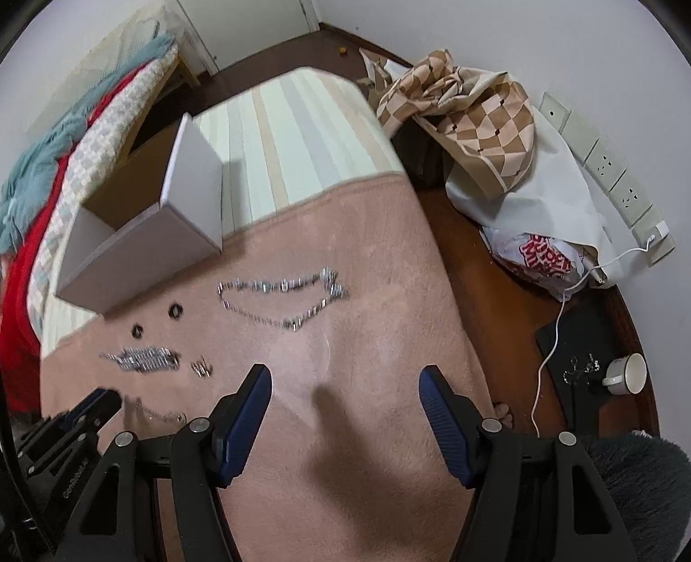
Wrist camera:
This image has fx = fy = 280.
### What distance is the spot at (400, 442) from the camera at? (in millimeters)
Around 132 mm.

### Estimate how far from the lens the spot at (486, 295) is. (in millimeters)
Around 580 mm.

### whats closer to the camera the spot at (294, 77) or the spot at (150, 350)
The spot at (150, 350).

### Tell me the distance between the camera and the spot at (535, 347). (in millimeters)
Around 507 mm.

### What's the depth to the spot at (368, 326)? (in millimeters)
Around 161 mm.

### If I'm looking through this camera, how far away is the spot at (275, 317)? (in millimeters)
Around 174 mm.

### Calculate the distance from the spot at (486, 295) to the spot at (535, 347). (in millimeters)
Around 171 mm.

